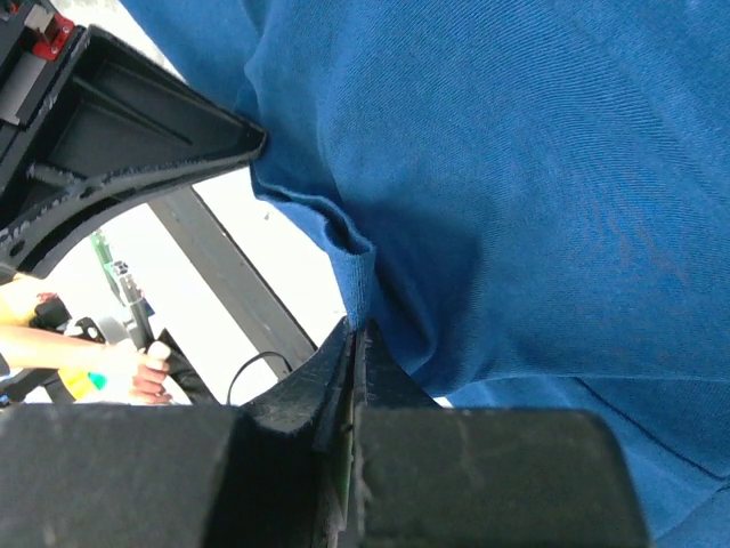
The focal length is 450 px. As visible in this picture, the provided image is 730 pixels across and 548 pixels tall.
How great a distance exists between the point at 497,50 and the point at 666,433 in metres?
0.116

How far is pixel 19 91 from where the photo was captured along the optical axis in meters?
0.164

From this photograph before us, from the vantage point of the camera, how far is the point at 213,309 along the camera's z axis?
485mm

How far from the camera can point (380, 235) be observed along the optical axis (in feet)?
0.568

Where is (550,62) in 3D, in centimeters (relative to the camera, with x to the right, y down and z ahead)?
(4.2, -5.0, 10.5)

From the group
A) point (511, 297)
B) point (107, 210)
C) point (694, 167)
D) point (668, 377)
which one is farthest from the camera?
point (107, 210)

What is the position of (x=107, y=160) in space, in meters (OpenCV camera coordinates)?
(-0.111, -0.047, 0.186)

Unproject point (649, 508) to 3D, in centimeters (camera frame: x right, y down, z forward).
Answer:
(8.9, 7.7, 14.4)

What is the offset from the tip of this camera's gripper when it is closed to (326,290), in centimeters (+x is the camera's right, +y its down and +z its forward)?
(-2.3, -0.7, 11.9)

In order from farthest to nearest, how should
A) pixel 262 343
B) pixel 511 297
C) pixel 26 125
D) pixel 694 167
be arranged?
pixel 262 343
pixel 26 125
pixel 511 297
pixel 694 167

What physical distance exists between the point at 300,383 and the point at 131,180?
0.145 meters

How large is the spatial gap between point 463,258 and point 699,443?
0.275ft

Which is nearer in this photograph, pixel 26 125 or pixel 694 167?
pixel 694 167

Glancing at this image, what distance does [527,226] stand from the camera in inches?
5.06

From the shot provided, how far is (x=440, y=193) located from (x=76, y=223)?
16.0 cm

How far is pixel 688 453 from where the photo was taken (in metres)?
0.125

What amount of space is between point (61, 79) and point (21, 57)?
14 mm

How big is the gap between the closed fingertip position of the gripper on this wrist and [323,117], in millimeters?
76

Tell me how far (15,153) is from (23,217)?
0.91 inches

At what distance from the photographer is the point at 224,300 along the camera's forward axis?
1.417 feet

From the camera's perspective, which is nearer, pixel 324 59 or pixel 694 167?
pixel 694 167

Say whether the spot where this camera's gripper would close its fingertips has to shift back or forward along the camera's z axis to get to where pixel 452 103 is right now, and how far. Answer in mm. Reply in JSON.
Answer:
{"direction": "back", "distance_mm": 22}

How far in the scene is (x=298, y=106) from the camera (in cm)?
18.1

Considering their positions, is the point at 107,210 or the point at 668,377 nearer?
the point at 668,377

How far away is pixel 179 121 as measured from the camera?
19.9 centimetres

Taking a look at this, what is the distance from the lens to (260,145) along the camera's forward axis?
0.692 ft

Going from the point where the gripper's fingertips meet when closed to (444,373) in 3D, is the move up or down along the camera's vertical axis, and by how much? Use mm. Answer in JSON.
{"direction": "down", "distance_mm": 22}
